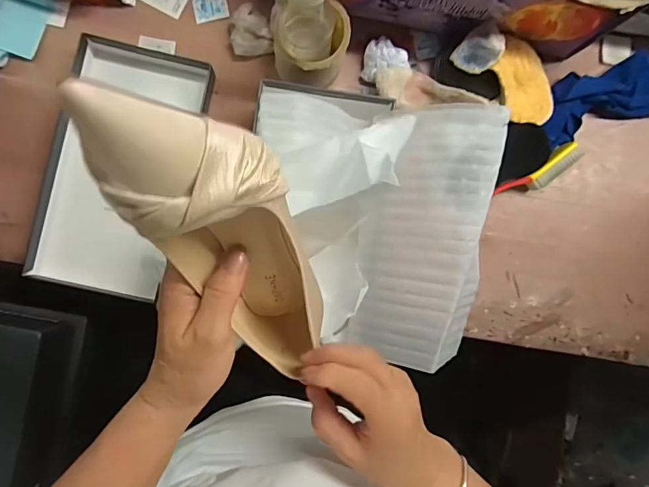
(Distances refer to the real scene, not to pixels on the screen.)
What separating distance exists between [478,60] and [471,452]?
1094 mm

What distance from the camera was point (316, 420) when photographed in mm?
313

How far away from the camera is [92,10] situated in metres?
0.563

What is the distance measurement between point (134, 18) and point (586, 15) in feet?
1.816

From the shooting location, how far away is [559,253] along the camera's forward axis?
60.4cm

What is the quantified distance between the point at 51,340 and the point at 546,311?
0.649 meters

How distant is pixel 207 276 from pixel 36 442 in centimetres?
43.9

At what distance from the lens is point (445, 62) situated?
0.560 m

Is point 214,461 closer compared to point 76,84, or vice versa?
point 76,84

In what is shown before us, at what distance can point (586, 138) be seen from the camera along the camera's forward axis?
1.970 feet

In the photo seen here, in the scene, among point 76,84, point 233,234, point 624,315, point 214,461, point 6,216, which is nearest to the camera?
point 76,84

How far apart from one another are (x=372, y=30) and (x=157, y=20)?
284 millimetres

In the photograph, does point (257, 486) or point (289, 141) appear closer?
point (257, 486)

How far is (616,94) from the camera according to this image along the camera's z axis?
577 mm

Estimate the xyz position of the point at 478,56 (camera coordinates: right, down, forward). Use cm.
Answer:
(18.3, -22.2, 53.2)

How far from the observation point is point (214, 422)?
43.1 cm

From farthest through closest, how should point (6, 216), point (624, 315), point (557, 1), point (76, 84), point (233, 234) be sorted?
point (624, 315) → point (6, 216) → point (557, 1) → point (233, 234) → point (76, 84)

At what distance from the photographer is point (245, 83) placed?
0.575m

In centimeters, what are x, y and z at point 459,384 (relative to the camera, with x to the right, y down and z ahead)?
(39.0, 41.0, 129.6)

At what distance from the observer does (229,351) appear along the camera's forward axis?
27.4cm

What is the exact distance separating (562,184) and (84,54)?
639mm

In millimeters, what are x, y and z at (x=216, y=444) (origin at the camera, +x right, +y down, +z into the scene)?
(-99, 183, 398)

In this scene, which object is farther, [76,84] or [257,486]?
[257,486]
